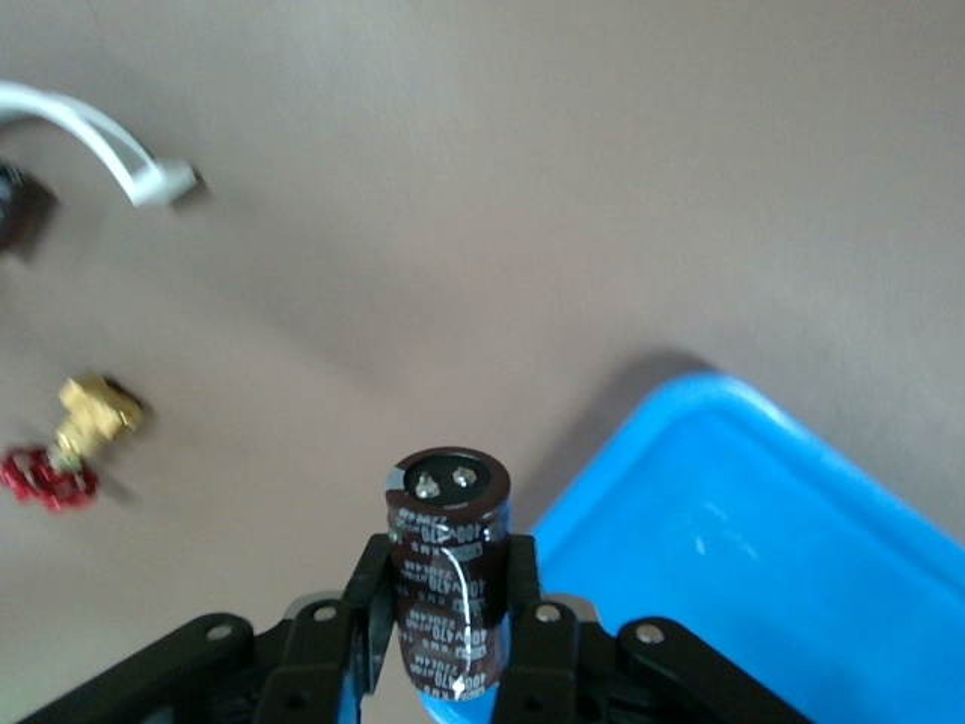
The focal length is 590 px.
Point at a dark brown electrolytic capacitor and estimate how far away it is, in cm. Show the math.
Location: (448, 521)
Edges: (395, 573), (507, 573)
Apparent size = 507 - 395 = 112 px
Actual size ≈ 2.7 cm
Depth = focal length · actual size / apparent size = 590 · 2.7 / 112 = 14.2 cm
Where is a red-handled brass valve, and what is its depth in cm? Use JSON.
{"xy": [62, 453], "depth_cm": 33.2}
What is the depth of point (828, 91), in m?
0.264
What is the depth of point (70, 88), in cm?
30.8
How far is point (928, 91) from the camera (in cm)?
25.9
